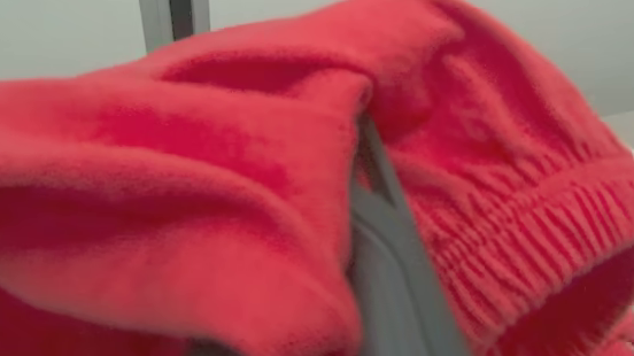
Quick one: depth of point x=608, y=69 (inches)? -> Somewhere near 36.7 inches.
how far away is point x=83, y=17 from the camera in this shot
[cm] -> About 58.3 centimetres from the camera.
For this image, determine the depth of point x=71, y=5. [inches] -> Approximately 22.5 inches.
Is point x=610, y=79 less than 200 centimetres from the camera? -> yes
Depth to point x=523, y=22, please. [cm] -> Roughly 79.7 centimetres from the viewpoint.
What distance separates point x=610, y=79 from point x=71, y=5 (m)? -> Roughly 0.856 metres.
